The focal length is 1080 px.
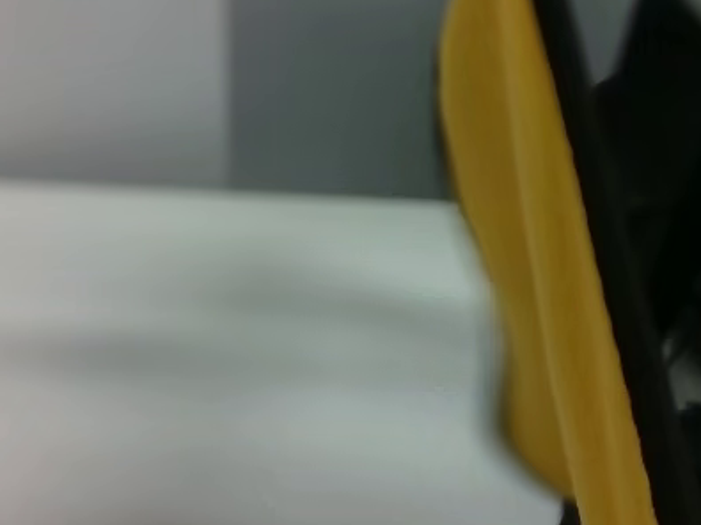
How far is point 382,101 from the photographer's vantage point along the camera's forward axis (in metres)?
0.95

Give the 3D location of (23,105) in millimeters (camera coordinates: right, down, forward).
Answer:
(-244, -118, 826)

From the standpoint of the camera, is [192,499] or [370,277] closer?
[192,499]

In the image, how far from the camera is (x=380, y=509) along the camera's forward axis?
0.58 metres

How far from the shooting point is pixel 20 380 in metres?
0.65

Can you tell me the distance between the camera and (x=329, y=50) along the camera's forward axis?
91.3cm

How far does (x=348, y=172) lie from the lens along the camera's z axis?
3.225 ft

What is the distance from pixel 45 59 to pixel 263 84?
0.589 feet

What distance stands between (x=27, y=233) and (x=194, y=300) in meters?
0.15

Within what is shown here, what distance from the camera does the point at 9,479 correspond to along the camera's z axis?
22.74 inches

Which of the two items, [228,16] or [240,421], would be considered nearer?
[240,421]

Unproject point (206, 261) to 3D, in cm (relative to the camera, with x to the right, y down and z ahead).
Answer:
(-10.4, -0.1, 78.6)

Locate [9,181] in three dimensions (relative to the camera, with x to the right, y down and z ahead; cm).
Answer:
(-26.3, -6.3, 85.3)

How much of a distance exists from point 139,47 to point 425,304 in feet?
0.98

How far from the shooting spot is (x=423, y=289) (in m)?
0.77

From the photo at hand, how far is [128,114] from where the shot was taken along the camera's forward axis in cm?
85.7

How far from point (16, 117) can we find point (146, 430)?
0.32 metres

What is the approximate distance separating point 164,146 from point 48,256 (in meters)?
0.15

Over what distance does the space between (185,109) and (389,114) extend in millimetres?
191

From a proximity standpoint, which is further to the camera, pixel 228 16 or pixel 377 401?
pixel 228 16

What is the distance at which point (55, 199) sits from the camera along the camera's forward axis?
0.85 m
